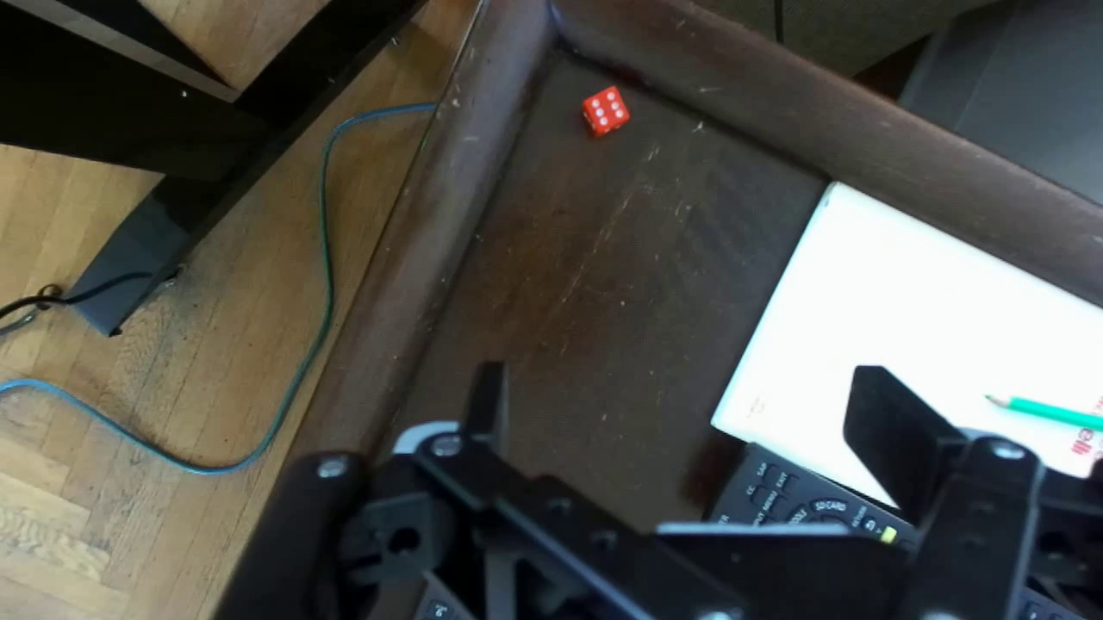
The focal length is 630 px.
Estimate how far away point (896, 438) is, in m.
0.14
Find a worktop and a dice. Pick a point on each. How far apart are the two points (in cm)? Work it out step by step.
Worktop: pixel (586, 285), depth: about 29.0 cm
Dice: pixel (606, 111), depth: about 27.0 cm
Offset in the image plane: about 7.4 cm
Depth offset = 29.0 - 27.0 = 2.0 cm
Straight-line distance = sqrt(offset in the image plane^2 + depth offset^2) = sqrt(7.4^2 + 2.0^2) = 7.7 cm
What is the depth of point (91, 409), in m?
0.95
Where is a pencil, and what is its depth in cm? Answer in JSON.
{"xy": [1046, 412], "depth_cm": 29.3}
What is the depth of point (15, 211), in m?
0.91
